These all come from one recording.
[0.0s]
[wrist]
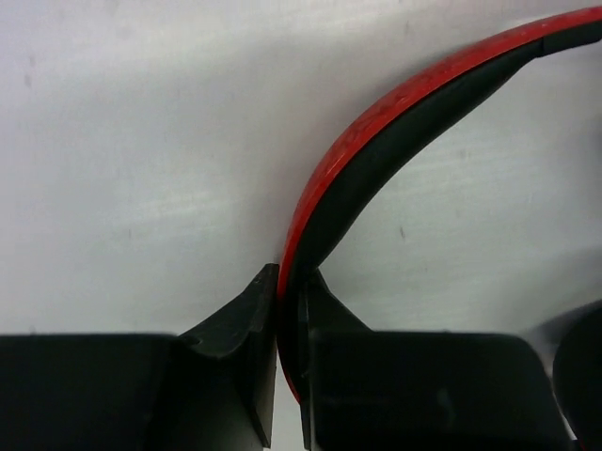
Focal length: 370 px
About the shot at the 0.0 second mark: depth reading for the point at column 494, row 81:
93 mm
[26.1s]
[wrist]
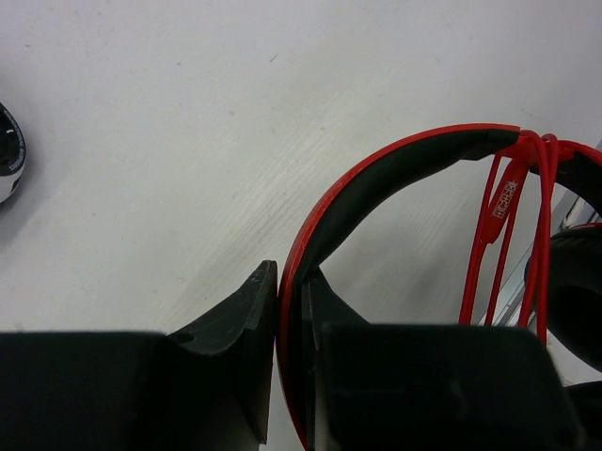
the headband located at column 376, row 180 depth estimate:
132 mm
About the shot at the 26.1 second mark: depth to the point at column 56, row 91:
309 mm
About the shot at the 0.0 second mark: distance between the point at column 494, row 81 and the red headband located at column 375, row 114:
31 mm
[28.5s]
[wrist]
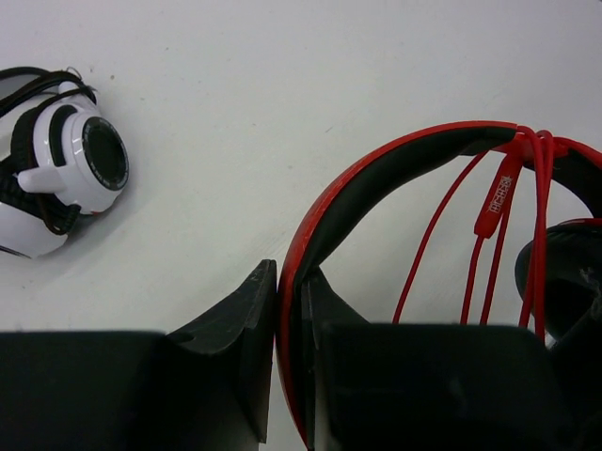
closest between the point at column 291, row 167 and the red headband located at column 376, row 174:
The red headband located at column 376, row 174
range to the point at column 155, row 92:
406 mm
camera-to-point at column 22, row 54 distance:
416 mm
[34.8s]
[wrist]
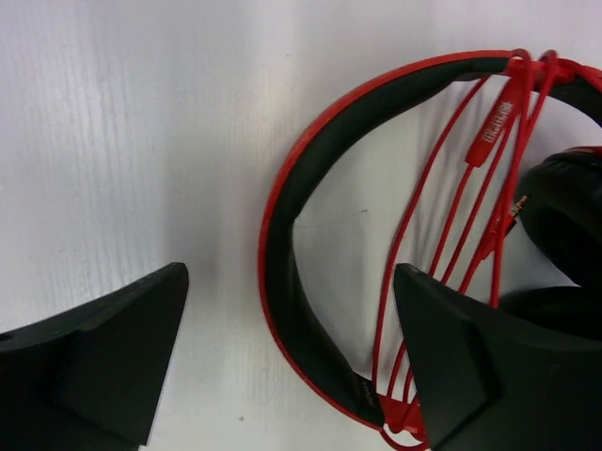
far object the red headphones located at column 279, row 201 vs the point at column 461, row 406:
The red headphones located at column 279, row 201
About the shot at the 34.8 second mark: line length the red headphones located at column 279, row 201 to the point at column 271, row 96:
61 mm
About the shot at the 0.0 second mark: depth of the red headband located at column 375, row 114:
98 mm
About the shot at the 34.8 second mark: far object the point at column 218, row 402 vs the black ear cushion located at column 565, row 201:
The point at column 218, row 402
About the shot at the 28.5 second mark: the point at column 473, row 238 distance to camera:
365 mm
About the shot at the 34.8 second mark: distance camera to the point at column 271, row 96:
169 mm
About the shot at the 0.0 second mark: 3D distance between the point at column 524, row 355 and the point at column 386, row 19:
118 mm
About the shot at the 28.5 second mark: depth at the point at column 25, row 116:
288 mm
